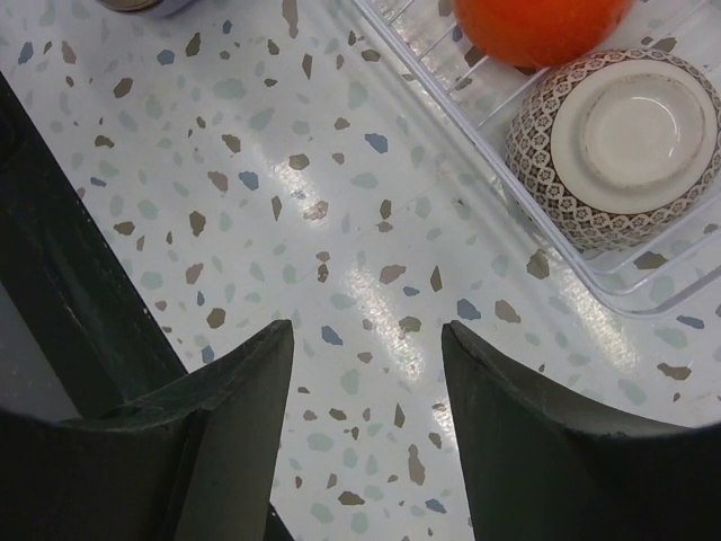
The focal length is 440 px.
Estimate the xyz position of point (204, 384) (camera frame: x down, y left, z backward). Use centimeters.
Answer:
(2.2, 3.4, -9.1)

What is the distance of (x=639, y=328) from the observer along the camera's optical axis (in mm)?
289

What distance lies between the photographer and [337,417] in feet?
1.117

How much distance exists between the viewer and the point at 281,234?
339 millimetres

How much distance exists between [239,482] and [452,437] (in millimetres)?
257

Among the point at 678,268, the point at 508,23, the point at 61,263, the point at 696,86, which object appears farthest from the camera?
the point at 61,263

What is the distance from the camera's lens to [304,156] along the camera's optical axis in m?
0.330

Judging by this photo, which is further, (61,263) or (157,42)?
(61,263)

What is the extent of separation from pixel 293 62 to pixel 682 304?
31.5cm

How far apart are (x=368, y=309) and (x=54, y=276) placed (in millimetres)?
282

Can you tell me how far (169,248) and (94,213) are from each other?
7.9 cm

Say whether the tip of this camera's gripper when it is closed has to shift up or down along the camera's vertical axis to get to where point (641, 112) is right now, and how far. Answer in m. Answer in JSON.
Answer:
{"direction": "up", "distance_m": 0.096}

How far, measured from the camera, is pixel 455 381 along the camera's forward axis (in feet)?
0.428

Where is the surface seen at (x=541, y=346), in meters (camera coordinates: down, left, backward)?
(0.047, -0.118, -0.303)

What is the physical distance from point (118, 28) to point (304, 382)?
0.323 m

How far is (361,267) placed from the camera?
327mm

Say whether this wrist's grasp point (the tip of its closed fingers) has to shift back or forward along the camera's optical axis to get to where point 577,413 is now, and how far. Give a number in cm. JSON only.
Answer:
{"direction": "back", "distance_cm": 7.6}

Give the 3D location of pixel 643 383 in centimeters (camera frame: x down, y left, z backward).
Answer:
(7.0, -18.2, -29.1)

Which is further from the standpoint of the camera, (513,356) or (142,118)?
(142,118)

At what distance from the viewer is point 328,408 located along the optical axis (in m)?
0.342

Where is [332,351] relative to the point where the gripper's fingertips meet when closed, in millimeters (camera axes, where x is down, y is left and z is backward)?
(38, 26, -188)

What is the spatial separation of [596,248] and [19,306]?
0.471 meters

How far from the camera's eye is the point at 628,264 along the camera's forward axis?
288 millimetres

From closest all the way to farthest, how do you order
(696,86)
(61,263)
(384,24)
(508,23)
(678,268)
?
(696,86), (508,23), (678,268), (384,24), (61,263)

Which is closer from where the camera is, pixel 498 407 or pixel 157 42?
pixel 498 407

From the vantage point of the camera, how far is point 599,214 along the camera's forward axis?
229 mm

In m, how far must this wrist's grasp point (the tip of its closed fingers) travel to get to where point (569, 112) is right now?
0.160
